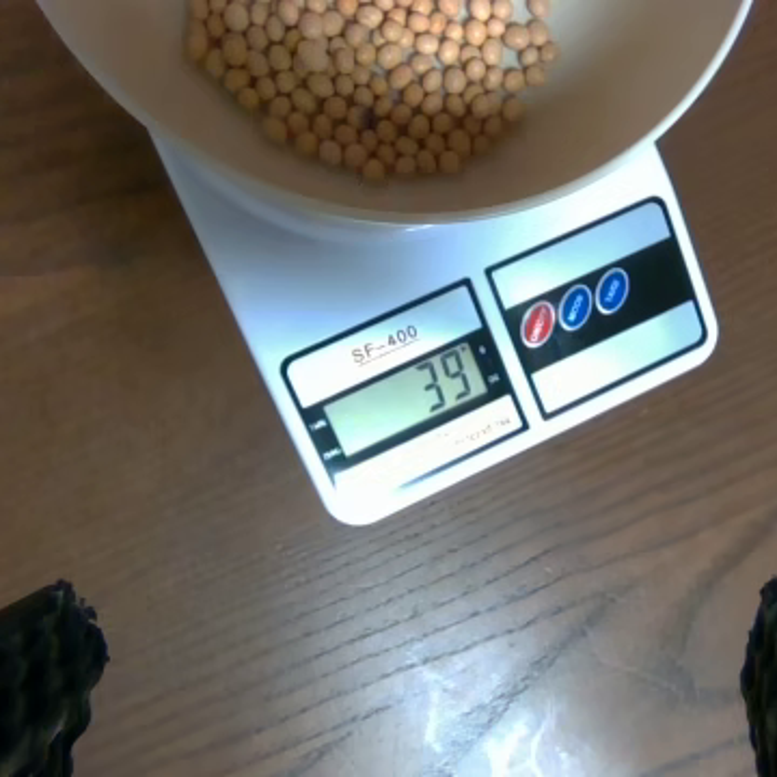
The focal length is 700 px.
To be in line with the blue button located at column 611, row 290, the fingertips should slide 0.063 meters to the right.
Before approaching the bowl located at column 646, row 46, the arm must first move 0.057 meters to the right and 0.073 meters up.
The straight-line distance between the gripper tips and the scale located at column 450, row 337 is 0.146 meters.
